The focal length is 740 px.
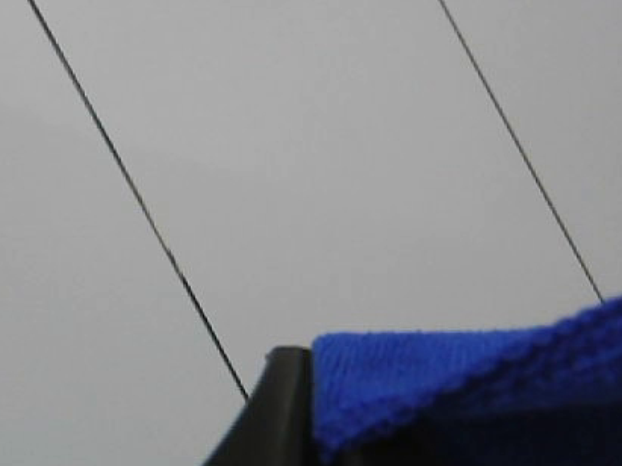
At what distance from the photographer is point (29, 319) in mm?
481

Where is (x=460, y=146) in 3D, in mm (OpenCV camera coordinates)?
(121, -70, 599)

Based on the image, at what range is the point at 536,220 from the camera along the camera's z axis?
0.612m

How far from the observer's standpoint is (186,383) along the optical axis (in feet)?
1.665

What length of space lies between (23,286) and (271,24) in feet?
0.851

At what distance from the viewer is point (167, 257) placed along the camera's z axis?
0.511m

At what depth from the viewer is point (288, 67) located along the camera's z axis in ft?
1.847

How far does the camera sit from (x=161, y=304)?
50.7cm

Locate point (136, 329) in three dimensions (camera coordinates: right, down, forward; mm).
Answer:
(-116, 64, 501)

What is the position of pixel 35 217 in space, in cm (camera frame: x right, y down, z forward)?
(-17.9, -1.1, 48.8)

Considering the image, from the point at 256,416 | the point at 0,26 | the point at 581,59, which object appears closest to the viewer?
the point at 256,416

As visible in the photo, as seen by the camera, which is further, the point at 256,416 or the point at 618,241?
the point at 618,241

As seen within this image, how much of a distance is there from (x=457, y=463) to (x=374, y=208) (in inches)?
18.70

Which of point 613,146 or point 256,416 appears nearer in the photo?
point 256,416

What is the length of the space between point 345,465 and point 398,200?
50.1 centimetres

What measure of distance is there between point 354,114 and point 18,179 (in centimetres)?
24.7

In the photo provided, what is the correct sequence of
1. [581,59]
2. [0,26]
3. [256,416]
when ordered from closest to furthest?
1. [256,416]
2. [0,26]
3. [581,59]

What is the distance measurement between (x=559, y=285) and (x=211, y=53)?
333 mm

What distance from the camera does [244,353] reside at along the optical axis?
1.737 feet

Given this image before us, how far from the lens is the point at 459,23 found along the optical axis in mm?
611

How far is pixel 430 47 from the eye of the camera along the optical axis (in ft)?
1.970

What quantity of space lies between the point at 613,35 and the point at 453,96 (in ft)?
0.543

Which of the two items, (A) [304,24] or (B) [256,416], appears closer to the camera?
(B) [256,416]
